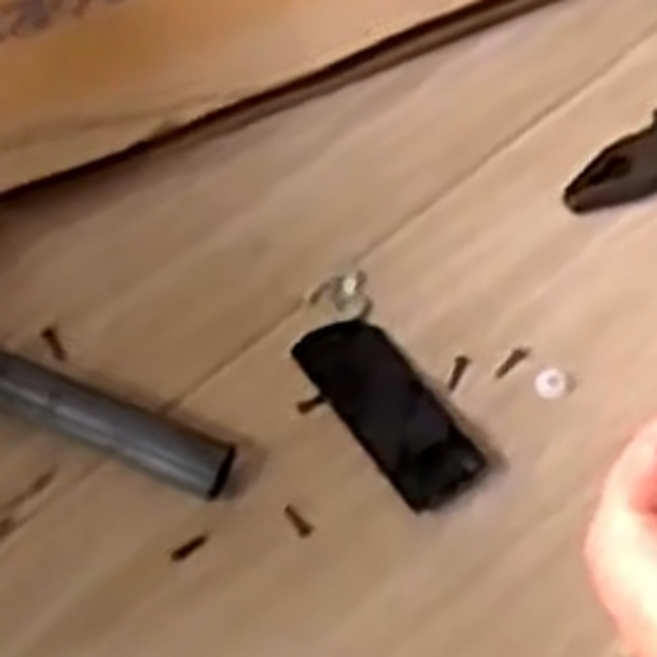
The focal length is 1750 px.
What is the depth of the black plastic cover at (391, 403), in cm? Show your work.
Edge pixels: (324, 325), (460, 495)
Real size ≈ 9.4 cm
Size in the image = √((460 - 324)² + (495 - 325)²) = 218 px
Distance = focal length · real size / size in the image = 1750 · 9.4 / 218 = 75.5 cm
